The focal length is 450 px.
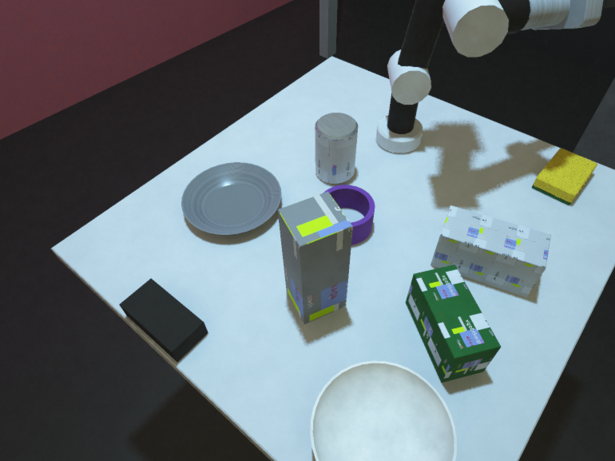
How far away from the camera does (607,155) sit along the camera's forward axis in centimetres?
155.6

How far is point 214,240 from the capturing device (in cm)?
75.7

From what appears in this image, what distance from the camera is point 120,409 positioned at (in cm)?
141.6

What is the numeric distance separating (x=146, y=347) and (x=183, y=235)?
940mm

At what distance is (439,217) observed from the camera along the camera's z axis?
0.777 m

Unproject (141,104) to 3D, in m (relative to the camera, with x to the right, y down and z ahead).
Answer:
(-0.906, -0.690, 2.457)

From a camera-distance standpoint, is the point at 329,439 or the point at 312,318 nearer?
the point at 329,439

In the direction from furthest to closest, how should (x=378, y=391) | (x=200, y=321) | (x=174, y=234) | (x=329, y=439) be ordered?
(x=174, y=234) → (x=200, y=321) → (x=378, y=391) → (x=329, y=439)

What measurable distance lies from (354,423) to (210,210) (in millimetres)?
428

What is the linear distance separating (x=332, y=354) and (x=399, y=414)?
116 mm

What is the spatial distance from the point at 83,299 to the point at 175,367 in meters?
1.241

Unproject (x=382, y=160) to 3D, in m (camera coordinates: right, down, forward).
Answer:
(0.146, -0.134, 0.872)

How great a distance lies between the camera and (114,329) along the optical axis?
1.593 m

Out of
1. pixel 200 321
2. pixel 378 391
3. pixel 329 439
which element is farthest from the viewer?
pixel 200 321

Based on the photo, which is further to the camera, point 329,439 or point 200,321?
point 200,321

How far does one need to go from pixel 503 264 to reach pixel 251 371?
0.384 meters

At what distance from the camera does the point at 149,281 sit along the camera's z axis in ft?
2.186

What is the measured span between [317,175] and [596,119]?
118.5cm

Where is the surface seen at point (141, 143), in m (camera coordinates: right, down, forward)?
(-0.827, -0.435, 2.245)

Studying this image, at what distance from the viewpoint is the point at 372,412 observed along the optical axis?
0.569 m

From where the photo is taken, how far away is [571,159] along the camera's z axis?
82.3cm

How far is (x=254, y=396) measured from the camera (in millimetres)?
589
